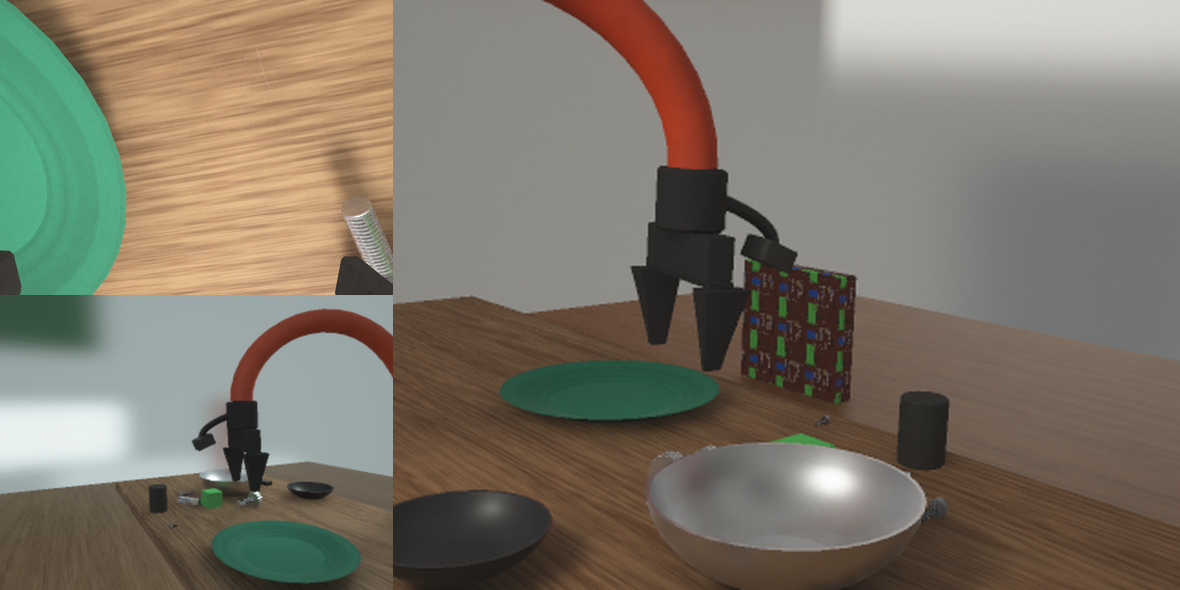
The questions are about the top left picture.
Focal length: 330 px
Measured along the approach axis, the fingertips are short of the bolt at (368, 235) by 6.1 cm.
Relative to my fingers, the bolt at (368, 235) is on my right.
